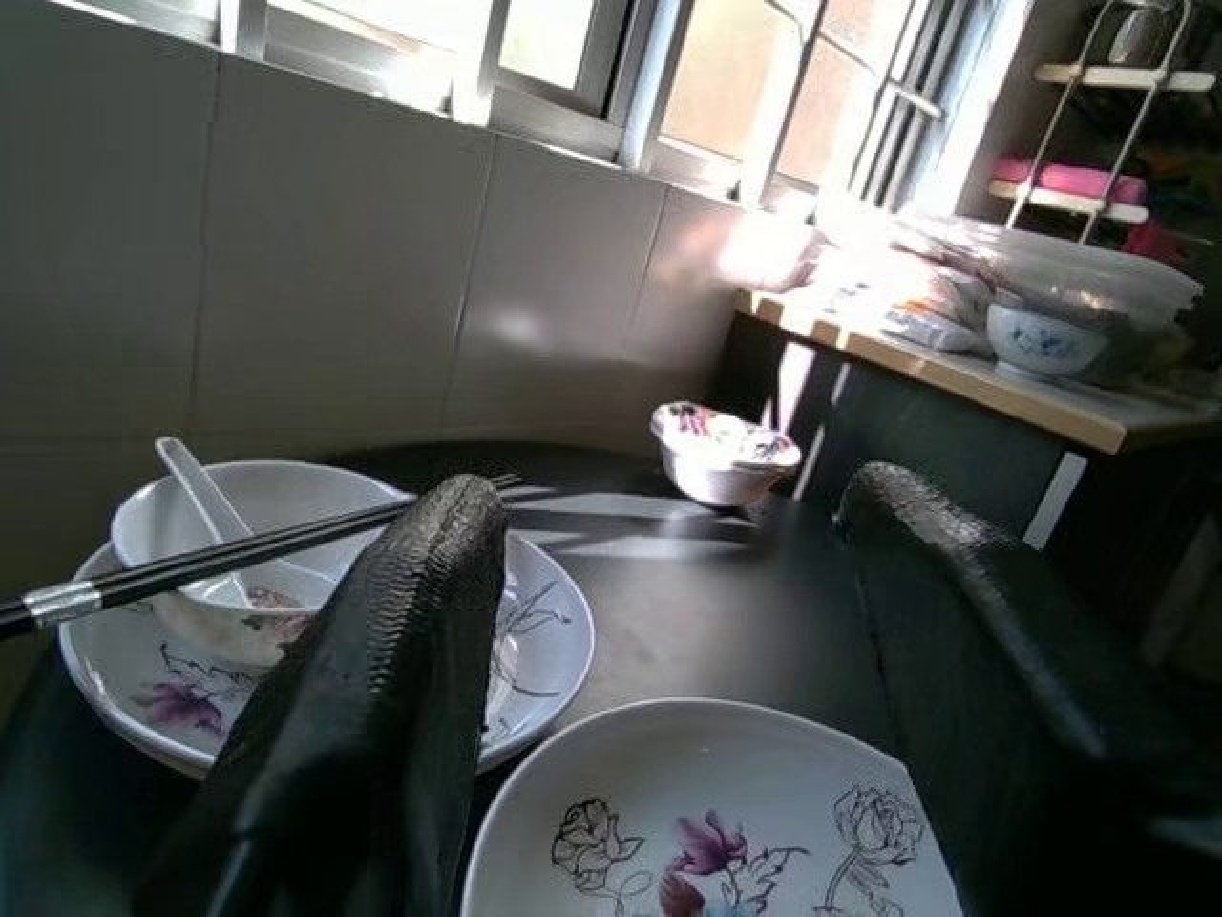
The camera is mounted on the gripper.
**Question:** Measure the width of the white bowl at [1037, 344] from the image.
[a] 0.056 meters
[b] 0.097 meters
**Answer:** a

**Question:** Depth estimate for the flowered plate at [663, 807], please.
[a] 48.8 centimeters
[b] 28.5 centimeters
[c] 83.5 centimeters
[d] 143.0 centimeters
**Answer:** b

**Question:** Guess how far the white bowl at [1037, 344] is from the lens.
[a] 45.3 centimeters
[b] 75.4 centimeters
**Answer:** b

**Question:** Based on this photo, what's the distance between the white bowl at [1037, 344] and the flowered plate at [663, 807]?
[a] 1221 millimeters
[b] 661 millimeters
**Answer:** b

